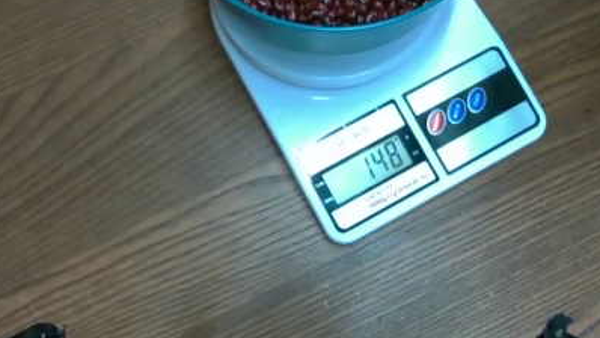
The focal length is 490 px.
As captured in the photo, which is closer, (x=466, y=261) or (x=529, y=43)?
(x=466, y=261)

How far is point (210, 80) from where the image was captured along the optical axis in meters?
0.328

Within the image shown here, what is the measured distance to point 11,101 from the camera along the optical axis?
330 millimetres

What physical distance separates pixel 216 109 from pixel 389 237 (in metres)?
0.138

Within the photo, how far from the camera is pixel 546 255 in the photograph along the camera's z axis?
0.956 feet

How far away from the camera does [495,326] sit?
0.929 ft

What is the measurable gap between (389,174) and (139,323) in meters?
0.175

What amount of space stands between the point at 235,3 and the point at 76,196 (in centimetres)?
17.2

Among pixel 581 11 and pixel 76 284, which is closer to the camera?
pixel 76 284

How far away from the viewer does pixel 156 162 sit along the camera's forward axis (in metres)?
0.316

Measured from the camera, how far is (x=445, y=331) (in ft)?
0.931

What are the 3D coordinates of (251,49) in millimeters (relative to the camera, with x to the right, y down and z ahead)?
(-28, -70, 288)

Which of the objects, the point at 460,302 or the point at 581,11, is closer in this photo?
the point at 460,302

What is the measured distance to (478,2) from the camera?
0.332 metres

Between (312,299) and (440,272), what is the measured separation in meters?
0.079

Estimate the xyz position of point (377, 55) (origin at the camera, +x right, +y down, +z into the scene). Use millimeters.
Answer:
(44, -64, 275)

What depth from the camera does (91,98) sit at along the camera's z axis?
0.328 metres

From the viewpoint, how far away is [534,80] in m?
0.317

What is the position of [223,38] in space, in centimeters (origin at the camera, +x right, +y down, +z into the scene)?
(-4.7, -8.1, 30.8)

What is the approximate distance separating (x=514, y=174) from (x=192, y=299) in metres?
0.213

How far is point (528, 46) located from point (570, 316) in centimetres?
17.3
